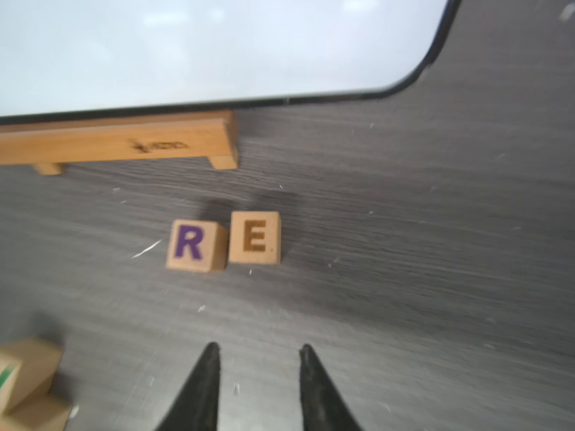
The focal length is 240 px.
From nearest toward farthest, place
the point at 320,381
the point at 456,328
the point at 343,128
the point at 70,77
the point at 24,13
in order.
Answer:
the point at 320,381
the point at 24,13
the point at 70,77
the point at 456,328
the point at 343,128

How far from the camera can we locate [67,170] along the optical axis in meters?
0.20

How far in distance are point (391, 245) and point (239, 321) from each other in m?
0.12

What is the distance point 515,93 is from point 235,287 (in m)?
0.24

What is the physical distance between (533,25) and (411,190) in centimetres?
15.4

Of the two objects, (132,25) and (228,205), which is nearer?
(132,25)

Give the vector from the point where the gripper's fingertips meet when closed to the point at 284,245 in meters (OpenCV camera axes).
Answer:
(0.003, -0.031, 0.081)

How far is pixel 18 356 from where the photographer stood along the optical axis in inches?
5.83

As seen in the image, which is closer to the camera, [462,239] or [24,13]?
[24,13]

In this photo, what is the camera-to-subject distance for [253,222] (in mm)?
151

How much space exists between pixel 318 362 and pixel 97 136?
16.7 cm

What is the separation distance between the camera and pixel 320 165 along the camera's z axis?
18.5cm

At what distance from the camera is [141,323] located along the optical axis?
17.3 centimetres

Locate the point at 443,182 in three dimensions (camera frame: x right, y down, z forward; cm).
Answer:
(10.8, -2.1, 17.6)

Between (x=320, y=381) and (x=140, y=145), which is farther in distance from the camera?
(x=140, y=145)

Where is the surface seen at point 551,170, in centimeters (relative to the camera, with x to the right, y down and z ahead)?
(17.4, -2.8, 17.2)

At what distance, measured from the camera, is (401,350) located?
0.513 ft

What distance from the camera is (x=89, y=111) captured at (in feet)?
0.48

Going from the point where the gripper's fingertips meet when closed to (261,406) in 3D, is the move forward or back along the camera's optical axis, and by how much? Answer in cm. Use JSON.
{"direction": "forward", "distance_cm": 6.1}

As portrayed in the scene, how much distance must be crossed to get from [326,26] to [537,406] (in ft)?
0.73

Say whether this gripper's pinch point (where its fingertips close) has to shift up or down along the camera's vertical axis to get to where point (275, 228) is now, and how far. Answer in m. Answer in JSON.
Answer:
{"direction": "up", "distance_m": 0.043}

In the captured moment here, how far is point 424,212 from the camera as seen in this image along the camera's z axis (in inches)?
6.79

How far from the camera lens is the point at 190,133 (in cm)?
13.5

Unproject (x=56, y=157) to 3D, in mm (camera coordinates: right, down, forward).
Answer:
(-157, -37, 154)

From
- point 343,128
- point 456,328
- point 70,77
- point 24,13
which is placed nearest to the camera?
point 24,13

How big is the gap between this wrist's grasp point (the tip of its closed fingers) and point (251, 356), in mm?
80

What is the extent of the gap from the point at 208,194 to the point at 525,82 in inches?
9.68
